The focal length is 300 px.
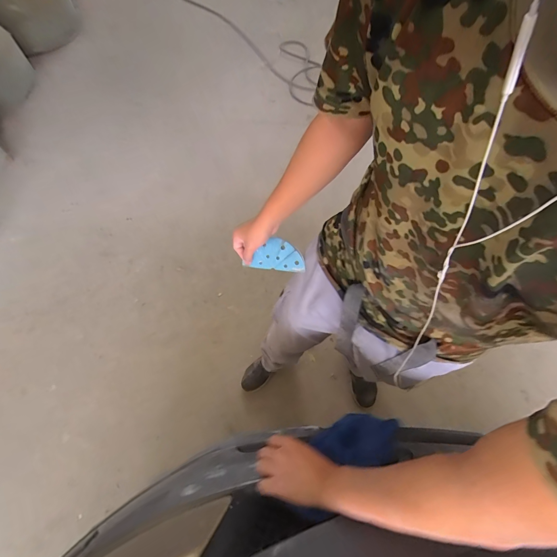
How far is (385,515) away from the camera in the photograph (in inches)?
13.10

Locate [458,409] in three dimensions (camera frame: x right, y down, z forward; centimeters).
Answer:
(72.4, 52.6, 122.4)

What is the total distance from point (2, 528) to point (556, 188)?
1769 millimetres

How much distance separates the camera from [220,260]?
4.876 feet

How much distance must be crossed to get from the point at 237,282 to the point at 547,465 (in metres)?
1.28

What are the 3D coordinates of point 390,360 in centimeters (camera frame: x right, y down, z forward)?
(21.8, 15.9, 59.4)

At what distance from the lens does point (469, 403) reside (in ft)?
4.02

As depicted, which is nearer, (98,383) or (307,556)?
(307,556)

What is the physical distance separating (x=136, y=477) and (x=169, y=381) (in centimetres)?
34.4

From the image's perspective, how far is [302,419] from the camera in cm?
117.8

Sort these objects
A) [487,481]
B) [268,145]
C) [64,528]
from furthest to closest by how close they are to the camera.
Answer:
[268,145] > [64,528] > [487,481]

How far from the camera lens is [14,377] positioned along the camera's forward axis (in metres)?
1.32

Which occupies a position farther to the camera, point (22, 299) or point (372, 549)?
point (22, 299)

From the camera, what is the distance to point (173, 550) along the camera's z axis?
17.71 inches

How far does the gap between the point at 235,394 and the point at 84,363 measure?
66.9cm

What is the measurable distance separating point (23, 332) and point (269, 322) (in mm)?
1088

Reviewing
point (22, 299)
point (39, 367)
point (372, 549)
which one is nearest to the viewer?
point (372, 549)

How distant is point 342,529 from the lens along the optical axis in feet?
1.33

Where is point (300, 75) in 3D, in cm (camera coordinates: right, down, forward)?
(14.4, -135.6, 203.4)

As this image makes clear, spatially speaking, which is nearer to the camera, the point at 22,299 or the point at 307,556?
the point at 307,556

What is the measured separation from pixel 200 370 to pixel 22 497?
774 mm

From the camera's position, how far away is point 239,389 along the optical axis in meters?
1.25

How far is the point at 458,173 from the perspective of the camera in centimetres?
24.6
